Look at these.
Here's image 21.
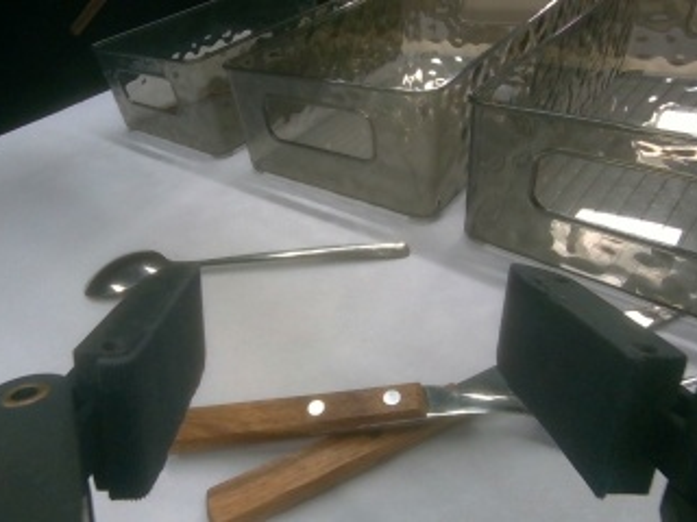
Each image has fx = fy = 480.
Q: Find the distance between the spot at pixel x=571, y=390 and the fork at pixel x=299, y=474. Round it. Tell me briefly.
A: Looks like 4 inches.
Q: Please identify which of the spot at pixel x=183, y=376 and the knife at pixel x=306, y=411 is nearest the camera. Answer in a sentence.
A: The nearer one is the spot at pixel x=183, y=376.
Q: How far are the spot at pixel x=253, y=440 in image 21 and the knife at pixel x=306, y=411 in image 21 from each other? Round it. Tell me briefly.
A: ~1 inch
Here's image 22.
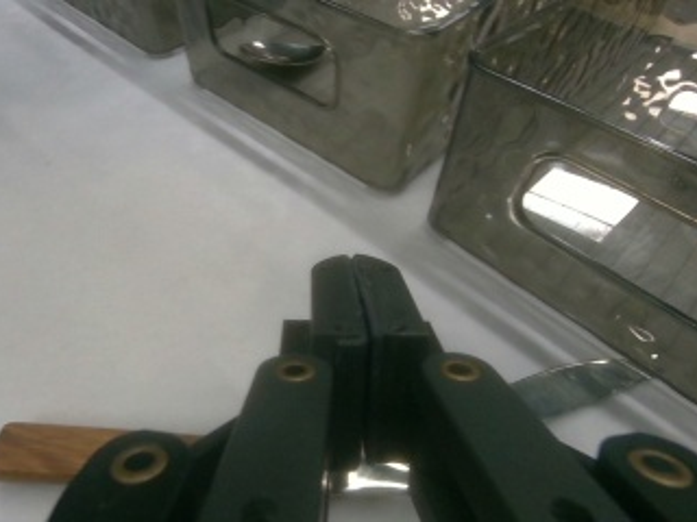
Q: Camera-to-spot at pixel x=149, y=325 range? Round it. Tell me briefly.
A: Close to 7 inches.
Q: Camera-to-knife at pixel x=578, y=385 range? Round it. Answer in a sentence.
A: It's about 7 inches away.
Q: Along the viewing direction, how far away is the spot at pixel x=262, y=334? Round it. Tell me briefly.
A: Approximately 7 inches.
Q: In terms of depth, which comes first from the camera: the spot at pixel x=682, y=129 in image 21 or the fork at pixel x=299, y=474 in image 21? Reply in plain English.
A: The fork at pixel x=299, y=474 in image 21, by the look of it.
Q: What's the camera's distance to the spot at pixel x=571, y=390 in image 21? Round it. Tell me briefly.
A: Maybe 3 inches.
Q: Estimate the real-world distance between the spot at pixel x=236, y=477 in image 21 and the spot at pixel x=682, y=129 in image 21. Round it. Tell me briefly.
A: 14 inches
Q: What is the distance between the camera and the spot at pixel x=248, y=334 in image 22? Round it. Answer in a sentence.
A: The depth is 7 inches.
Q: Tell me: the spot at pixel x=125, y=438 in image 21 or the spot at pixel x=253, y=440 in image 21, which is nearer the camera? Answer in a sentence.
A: I'd say the spot at pixel x=125, y=438 in image 21.
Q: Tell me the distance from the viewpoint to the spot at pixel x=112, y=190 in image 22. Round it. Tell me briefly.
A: Around 8 inches.
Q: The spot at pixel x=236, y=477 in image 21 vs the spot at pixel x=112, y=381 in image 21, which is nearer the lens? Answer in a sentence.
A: The spot at pixel x=112, y=381 in image 21 is closest.
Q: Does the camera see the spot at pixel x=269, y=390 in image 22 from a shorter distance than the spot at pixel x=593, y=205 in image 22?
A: Yep
